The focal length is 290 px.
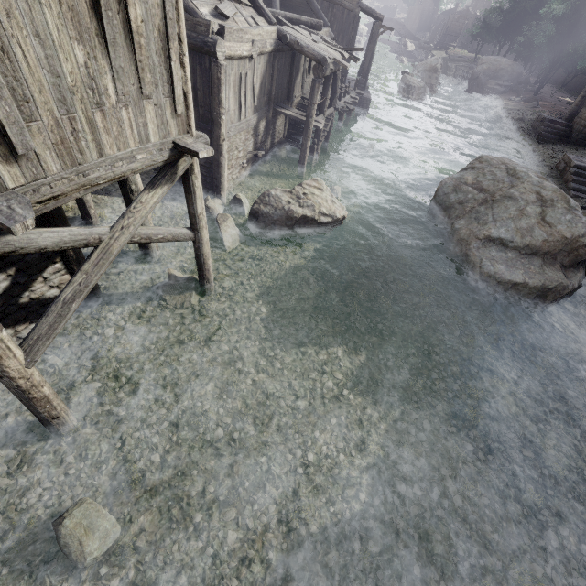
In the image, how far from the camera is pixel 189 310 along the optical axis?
868cm

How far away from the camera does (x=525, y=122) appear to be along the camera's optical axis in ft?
103

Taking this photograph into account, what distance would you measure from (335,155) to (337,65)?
5.04 metres

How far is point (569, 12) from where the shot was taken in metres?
32.6

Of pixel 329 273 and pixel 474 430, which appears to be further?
pixel 329 273

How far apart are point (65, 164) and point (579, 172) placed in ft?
90.7

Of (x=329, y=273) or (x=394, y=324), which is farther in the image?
(x=329, y=273)

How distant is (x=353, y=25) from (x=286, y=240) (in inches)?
993

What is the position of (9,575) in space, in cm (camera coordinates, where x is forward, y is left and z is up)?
(458, 443, -442)

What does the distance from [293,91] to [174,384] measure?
16876mm

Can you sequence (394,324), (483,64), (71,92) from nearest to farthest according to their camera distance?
(71,92) → (394,324) → (483,64)

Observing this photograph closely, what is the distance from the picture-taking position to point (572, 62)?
4034 cm

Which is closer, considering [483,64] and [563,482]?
[563,482]

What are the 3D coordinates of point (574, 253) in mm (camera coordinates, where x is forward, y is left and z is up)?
(10648, -10232, 1448)

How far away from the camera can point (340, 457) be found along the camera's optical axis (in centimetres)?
668

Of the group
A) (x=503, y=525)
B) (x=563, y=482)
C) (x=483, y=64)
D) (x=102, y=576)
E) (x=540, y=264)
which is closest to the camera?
(x=102, y=576)

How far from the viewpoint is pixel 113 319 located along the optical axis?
7941 millimetres

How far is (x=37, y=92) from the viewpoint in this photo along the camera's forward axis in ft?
11.6

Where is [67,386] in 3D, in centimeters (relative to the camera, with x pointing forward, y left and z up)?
(659, 508, -211)

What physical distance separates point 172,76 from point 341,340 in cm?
745

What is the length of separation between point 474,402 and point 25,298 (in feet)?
37.8

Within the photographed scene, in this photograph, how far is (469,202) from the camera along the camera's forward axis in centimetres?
1367

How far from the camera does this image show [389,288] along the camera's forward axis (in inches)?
438
